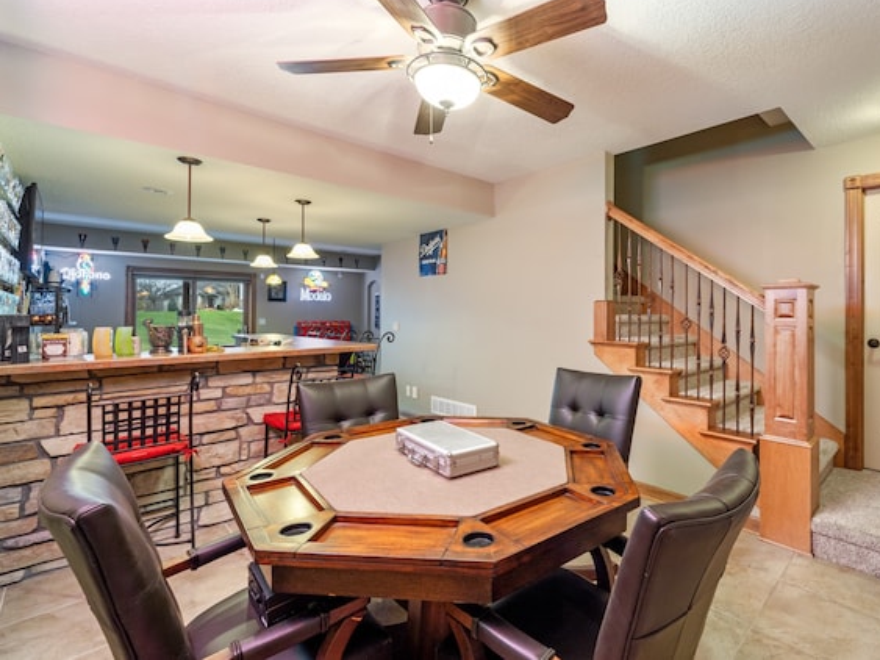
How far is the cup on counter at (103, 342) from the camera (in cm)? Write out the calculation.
Opposite edges: (102, 326), (102, 359)
True size: about 19.1 cm
Size in pixels = 359 - 326 = 33 px
Focal length: about 460 px
Distance from the camera = focal length * true size / size in pixels = 460 * 19.1 / 33 = 266.2 cm
